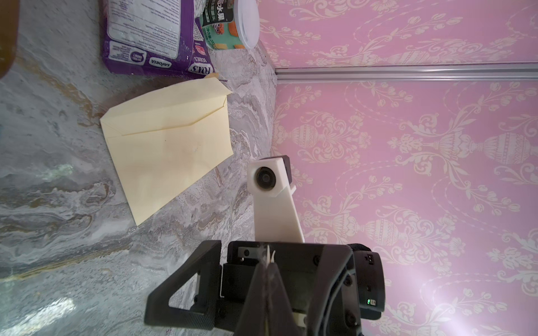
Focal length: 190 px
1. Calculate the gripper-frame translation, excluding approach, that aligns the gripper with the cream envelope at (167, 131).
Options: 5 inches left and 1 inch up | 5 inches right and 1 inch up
5 inches left and 1 inch up
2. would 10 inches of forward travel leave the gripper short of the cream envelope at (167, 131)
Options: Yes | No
No
